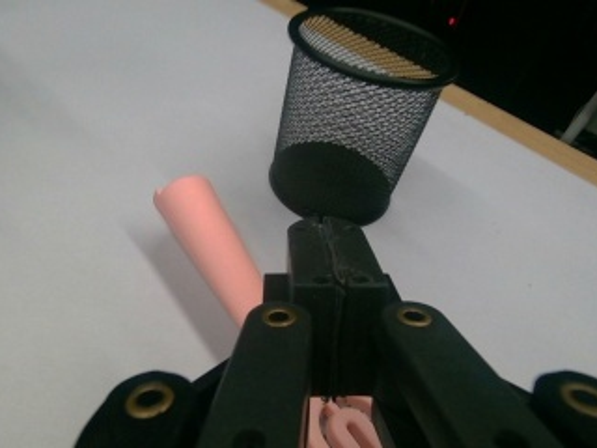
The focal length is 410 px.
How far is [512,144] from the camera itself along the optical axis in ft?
1.20

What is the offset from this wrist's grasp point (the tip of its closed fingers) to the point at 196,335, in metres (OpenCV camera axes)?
(-0.052, 0.044, 0.071)

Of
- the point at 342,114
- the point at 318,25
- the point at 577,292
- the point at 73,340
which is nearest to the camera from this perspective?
the point at 73,340

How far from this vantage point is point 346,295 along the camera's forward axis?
0.227 ft

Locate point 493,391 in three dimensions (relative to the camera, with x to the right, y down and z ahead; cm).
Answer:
(2.5, 2.2, 5.3)

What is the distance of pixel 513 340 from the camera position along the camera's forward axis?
0.708 feet

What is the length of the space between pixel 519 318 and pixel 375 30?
0.18m

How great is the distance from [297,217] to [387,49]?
11.2cm

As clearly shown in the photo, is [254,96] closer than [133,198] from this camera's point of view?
No

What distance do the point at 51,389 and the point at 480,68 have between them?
1.87m

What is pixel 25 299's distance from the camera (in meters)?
0.18

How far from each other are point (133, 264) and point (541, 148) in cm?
40.0

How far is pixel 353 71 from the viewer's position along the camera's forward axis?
7.13 inches

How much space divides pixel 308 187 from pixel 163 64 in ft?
0.68

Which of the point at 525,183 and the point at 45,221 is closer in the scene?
the point at 45,221

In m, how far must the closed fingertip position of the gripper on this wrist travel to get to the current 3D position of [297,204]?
0.14

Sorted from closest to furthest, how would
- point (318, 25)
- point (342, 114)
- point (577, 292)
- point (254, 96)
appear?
point (342, 114) < point (318, 25) < point (577, 292) < point (254, 96)

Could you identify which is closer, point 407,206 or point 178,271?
point 178,271

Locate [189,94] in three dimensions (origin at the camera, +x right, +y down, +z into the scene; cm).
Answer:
(-8.9, -10.5, 32.6)

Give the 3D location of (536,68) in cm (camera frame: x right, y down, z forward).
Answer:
(85.5, -56.1, 147.5)

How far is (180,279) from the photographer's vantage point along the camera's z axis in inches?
7.99

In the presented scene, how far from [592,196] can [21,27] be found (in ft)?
1.67

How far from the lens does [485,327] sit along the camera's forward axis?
0.716 feet

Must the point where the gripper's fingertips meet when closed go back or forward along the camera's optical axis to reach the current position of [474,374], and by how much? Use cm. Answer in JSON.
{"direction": "back", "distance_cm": 5.7}

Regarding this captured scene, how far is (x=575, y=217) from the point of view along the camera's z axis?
1.006ft

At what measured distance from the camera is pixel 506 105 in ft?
5.21

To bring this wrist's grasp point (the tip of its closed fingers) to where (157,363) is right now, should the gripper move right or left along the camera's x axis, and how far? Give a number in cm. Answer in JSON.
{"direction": "left", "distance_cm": 6.6}
